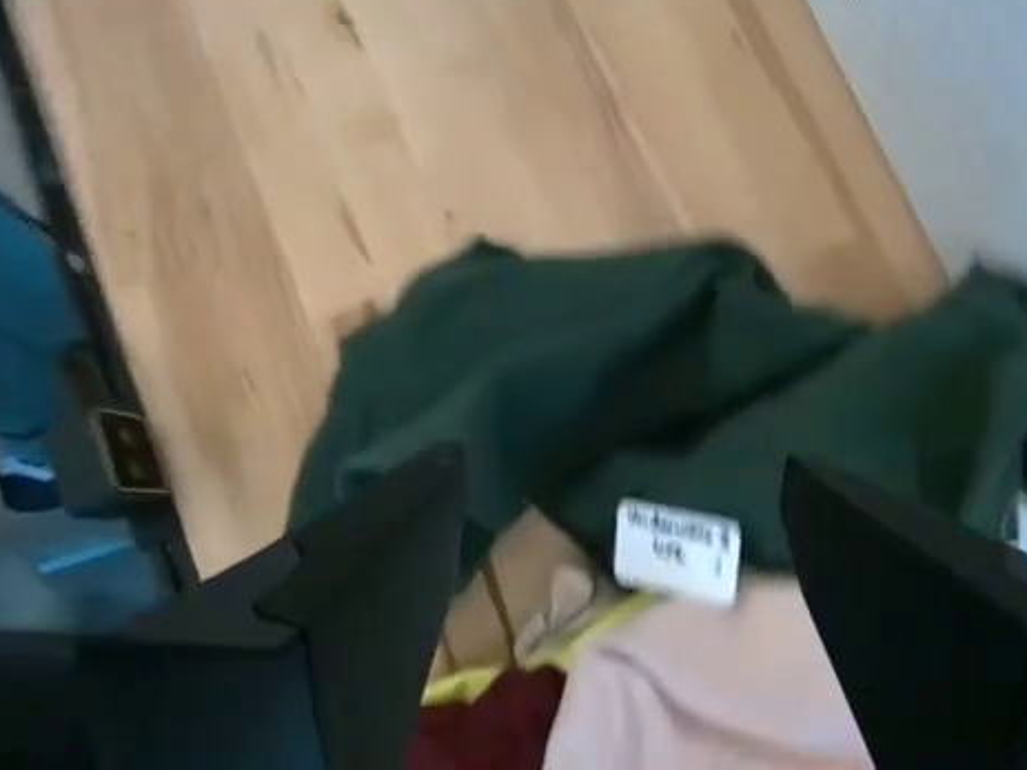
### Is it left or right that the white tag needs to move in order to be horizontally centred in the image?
left

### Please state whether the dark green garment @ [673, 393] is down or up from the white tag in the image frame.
up

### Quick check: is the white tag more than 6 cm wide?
no

